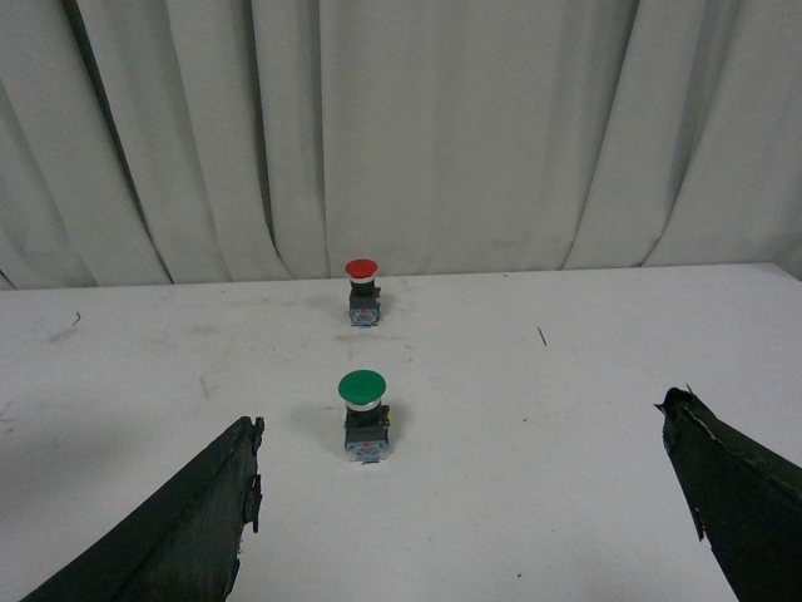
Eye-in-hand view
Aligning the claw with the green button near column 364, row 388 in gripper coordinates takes 4 centimeters to the left and 19 centimeters down.
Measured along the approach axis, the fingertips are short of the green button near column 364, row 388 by 24 centimeters.
